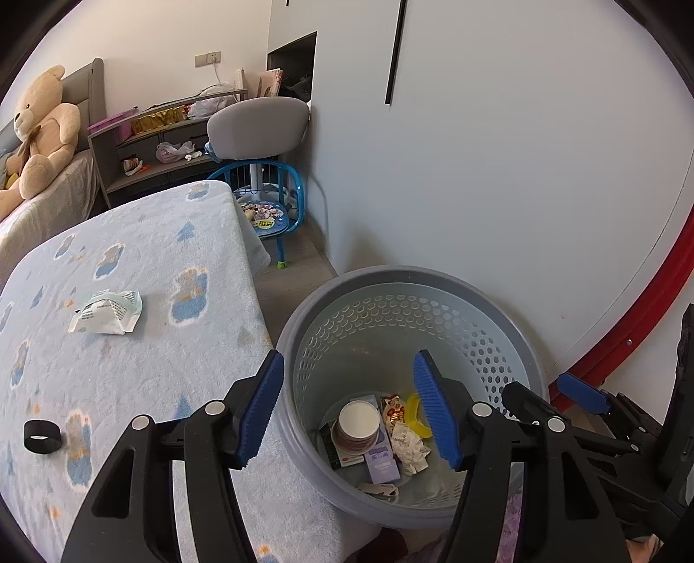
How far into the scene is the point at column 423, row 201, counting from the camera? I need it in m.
Around 0.448 meters.
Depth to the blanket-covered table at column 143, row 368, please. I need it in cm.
It's roughly 19.9 centimeters from the lens.
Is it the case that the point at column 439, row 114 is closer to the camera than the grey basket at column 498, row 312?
no
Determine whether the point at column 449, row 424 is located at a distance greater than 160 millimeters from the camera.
no
